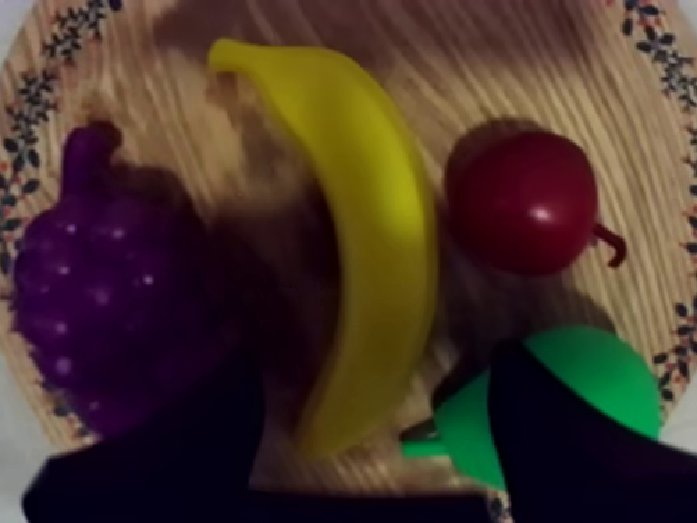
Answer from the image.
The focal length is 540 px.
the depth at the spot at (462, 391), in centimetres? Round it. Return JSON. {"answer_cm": 18}
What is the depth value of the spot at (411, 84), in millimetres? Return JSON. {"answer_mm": 180}
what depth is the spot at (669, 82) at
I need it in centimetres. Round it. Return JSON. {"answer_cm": 18}
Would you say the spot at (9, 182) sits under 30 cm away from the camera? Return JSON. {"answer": true}
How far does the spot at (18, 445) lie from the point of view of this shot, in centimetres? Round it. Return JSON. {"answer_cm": 19}
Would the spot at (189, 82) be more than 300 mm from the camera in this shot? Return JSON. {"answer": false}
